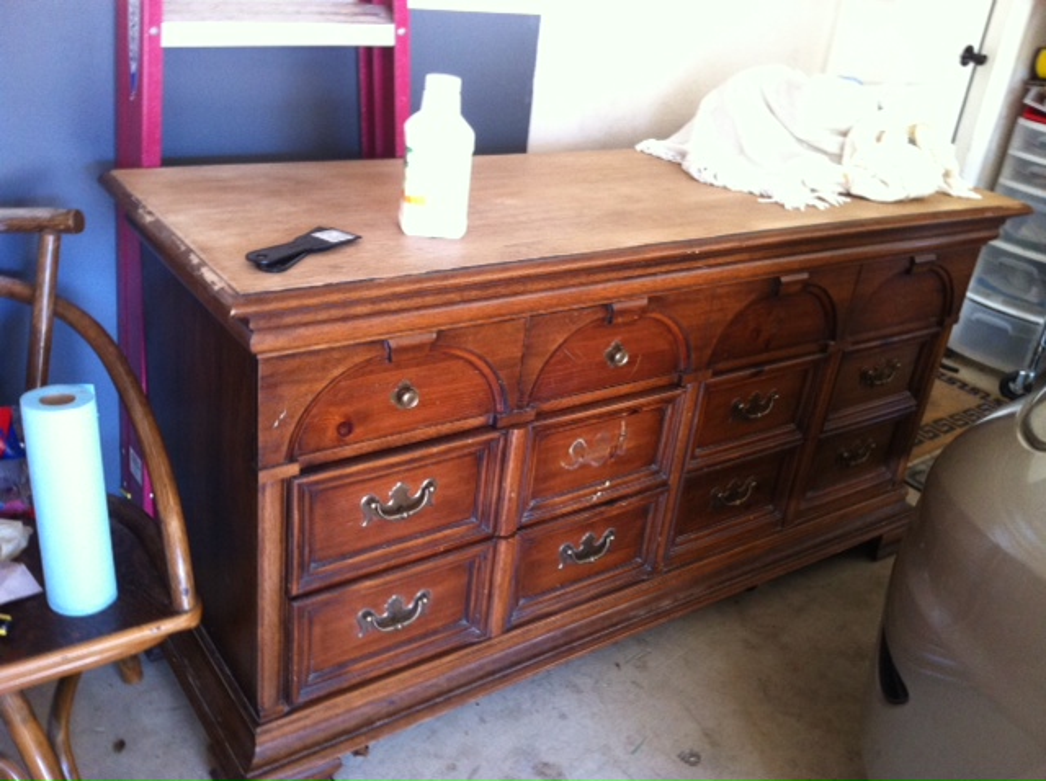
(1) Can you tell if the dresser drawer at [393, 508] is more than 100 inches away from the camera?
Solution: nope
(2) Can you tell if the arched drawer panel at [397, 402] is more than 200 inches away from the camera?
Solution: nope
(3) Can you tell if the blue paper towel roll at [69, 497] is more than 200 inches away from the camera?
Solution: nope
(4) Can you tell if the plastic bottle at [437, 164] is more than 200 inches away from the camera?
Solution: nope
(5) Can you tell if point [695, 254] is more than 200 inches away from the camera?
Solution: nope
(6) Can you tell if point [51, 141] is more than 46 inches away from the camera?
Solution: yep
